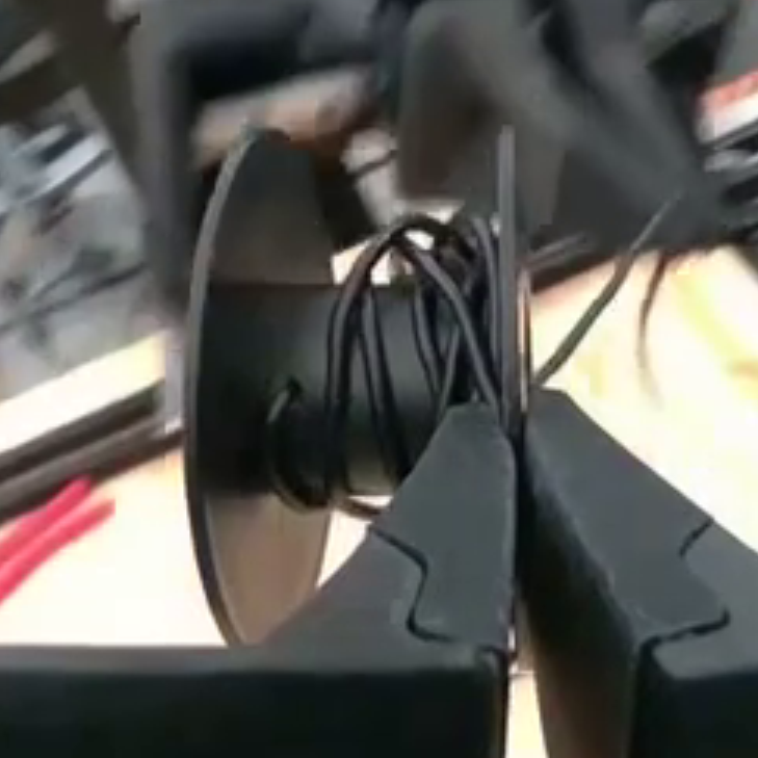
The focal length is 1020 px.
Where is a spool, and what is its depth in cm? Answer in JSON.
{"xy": [272, 466], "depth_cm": 14.6}
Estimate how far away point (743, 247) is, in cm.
73.8
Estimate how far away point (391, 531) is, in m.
0.07
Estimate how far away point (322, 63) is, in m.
0.25
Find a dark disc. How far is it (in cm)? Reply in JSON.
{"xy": [266, 241], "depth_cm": 15.3}
